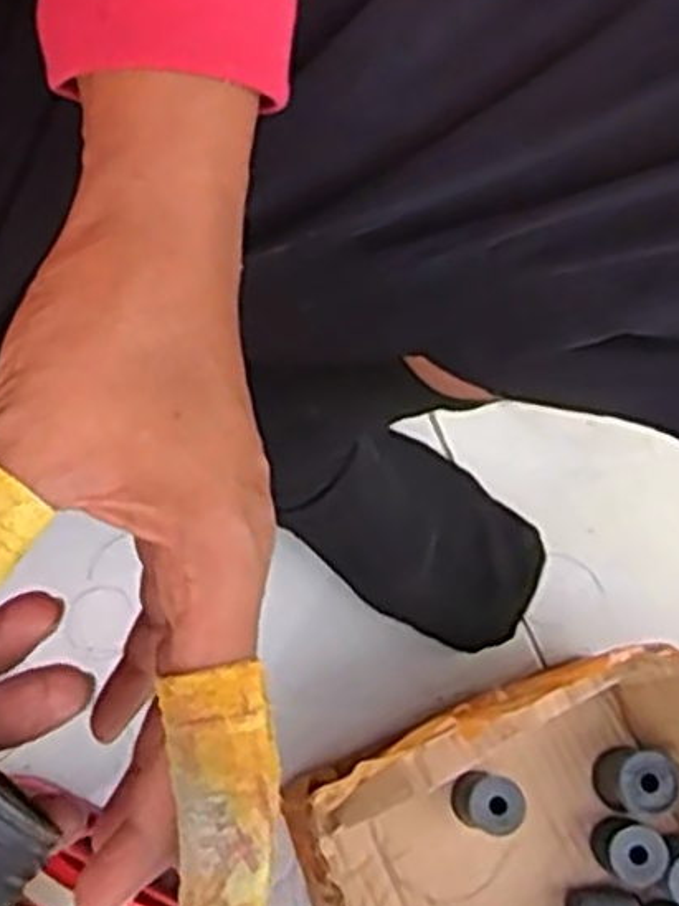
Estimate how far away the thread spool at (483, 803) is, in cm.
66.1
